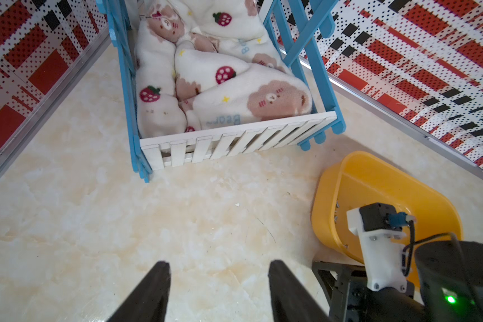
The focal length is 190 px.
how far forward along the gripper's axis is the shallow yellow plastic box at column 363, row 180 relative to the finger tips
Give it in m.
0.252

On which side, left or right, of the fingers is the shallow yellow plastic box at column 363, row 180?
right

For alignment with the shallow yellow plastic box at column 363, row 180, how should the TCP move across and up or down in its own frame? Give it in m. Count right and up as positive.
0.284, -0.103

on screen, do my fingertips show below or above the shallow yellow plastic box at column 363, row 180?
below

